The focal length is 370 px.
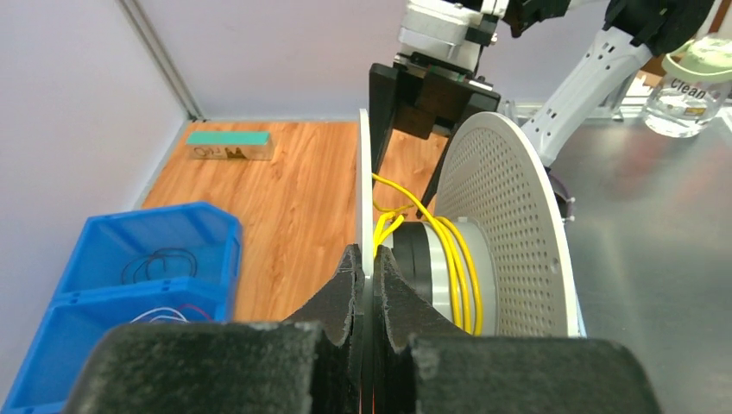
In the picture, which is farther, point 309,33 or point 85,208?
point 309,33

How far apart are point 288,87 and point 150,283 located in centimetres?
56.0

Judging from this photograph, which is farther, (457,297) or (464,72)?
(464,72)

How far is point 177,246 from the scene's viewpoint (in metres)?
0.70

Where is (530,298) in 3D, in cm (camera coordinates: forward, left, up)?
(13.4, -5.7, -3.2)

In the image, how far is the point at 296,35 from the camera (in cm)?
80.0

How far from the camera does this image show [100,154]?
721 mm

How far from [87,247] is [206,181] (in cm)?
26.5

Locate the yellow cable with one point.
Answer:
(457, 260)

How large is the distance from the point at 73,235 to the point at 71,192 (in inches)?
3.02

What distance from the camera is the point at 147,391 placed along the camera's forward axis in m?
0.03

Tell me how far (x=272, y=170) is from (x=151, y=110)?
0.33 metres

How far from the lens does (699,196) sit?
0.67m

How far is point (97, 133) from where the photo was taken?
714mm

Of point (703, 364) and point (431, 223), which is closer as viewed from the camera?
point (431, 223)

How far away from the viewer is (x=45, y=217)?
2.024 feet

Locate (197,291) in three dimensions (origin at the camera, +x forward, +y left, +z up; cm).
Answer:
(54.3, 25.7, -11.9)

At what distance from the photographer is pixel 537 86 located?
2.773 ft
